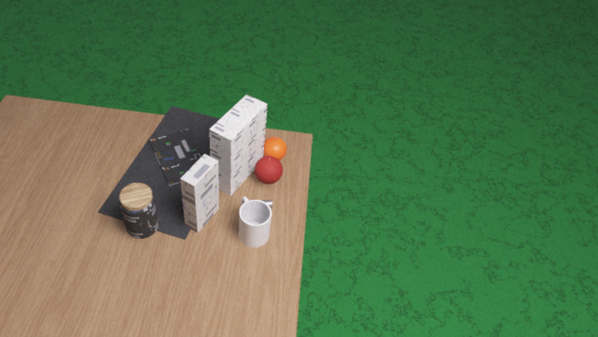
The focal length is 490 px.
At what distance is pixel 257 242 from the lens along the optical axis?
1.15 meters

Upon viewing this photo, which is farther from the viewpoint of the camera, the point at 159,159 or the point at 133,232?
the point at 159,159

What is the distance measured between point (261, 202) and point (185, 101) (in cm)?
176.7

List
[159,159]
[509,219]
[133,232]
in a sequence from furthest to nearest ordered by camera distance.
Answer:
[509,219] → [159,159] → [133,232]

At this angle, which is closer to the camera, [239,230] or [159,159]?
[239,230]

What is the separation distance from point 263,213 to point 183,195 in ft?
0.66

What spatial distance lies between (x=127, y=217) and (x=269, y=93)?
74.81 inches

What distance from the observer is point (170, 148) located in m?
1.33

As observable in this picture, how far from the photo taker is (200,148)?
4.417 ft

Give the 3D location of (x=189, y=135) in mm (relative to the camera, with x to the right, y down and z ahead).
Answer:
(-312, -94, 1374)

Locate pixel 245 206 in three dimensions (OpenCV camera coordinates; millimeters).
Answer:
(-126, 90, 1146)

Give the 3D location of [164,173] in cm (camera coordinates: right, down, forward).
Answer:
(-35.6, 1.3, 127.2)

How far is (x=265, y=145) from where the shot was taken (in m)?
1.32

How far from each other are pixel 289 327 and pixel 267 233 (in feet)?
0.73

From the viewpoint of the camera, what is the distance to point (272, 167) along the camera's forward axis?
1.25 metres

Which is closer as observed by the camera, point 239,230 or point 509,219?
point 239,230

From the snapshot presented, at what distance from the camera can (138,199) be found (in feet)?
3.49

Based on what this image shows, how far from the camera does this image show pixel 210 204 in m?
1.16

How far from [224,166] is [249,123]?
12.2 cm

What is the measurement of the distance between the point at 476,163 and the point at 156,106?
1.77 m

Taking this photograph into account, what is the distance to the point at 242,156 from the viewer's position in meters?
1.21

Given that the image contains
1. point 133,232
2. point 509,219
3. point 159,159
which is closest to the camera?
point 133,232

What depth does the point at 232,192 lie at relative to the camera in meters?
1.26
